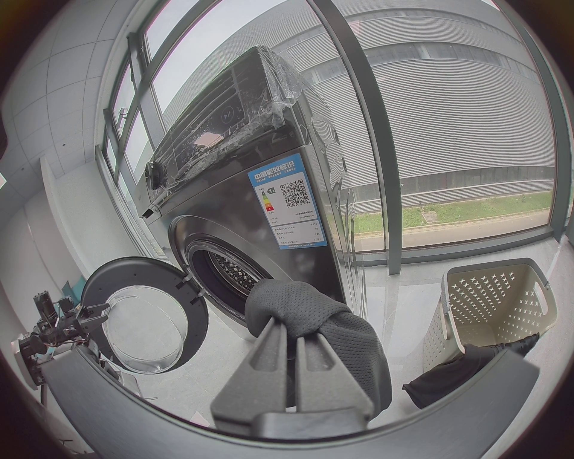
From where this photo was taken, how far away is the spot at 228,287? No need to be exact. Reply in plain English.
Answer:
Estimated at 0.53 m.
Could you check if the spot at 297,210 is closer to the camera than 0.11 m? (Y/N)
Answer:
N
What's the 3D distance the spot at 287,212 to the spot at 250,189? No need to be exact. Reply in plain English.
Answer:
Close to 0.05 m.
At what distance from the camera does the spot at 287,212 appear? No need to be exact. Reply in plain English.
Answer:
The depth is 0.18 m.
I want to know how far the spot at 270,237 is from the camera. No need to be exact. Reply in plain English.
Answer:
Roughly 0.21 m.
